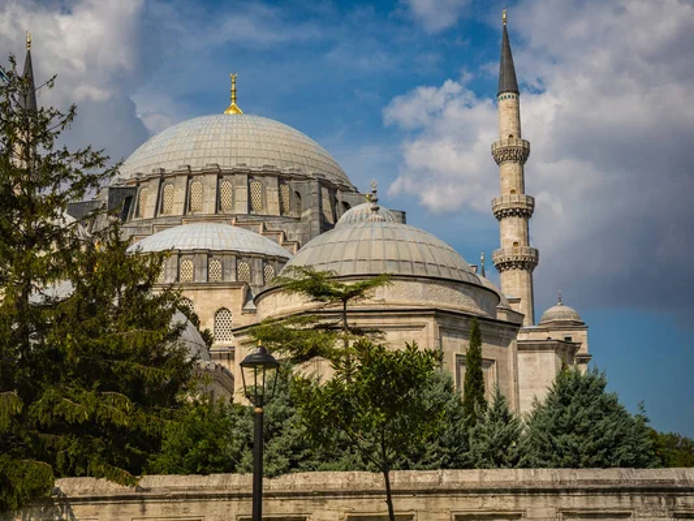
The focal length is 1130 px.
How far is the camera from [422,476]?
13874 millimetres

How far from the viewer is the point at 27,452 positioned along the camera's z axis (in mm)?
15795

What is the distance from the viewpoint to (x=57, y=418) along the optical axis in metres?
16.1

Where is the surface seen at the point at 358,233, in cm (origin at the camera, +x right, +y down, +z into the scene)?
(28, -64, 2697)

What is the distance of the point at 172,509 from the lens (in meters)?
13.9

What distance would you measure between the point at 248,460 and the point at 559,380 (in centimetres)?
607

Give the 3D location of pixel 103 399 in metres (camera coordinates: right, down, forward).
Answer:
(-3.46, 1.97, 16.05)

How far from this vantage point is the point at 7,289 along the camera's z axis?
15.8m

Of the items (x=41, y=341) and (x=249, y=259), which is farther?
(x=249, y=259)

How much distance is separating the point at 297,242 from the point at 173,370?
27.6 meters

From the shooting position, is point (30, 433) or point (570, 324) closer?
point (30, 433)

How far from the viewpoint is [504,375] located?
25.9m

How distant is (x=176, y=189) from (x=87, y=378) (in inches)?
1284

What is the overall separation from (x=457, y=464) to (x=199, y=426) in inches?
170

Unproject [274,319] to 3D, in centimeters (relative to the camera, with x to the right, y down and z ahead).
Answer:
(-155, 126, 2400)

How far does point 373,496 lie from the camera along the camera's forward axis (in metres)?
13.8

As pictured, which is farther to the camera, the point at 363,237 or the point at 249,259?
the point at 249,259

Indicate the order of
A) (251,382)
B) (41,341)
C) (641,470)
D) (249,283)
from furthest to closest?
1. (249,283)
2. (251,382)
3. (41,341)
4. (641,470)

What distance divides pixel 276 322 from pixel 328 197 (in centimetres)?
2742

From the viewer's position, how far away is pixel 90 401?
15599 mm

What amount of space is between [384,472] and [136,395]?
21.8ft

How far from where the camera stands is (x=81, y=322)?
1672 centimetres

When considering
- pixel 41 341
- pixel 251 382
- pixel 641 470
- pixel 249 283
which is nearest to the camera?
pixel 641 470
